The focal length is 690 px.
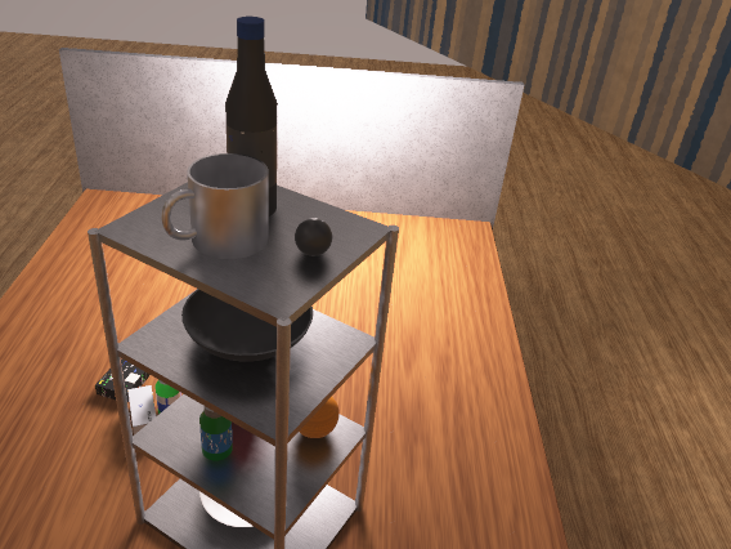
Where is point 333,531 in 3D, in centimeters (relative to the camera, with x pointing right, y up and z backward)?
(-5.1, -41.1, -110.5)

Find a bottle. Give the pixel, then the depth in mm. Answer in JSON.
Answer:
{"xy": [252, 103], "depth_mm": 753}

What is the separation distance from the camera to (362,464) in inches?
42.81

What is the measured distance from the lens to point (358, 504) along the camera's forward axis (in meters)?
1.144

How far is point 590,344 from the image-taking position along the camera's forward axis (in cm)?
265.3

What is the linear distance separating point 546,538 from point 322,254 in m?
0.675

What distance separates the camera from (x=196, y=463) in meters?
0.968

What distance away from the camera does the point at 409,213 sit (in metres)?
1.975

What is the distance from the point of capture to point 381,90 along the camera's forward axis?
1770mm

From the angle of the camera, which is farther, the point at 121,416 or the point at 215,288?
the point at 121,416

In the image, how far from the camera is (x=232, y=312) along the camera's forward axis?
3.145 feet

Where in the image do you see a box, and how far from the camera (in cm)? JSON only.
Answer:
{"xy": [140, 406], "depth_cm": 123.5}

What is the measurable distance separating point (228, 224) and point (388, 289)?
0.247m

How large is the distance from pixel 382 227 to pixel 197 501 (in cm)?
59.5

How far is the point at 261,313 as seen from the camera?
2.275 feet

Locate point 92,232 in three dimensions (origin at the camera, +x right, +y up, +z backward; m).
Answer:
(-0.319, 0.049, -0.782)

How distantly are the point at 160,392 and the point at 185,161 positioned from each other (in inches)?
33.75

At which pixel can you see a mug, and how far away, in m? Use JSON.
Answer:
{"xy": [224, 210], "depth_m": 0.725}

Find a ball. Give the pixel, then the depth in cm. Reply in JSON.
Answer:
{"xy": [313, 237], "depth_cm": 75.2}
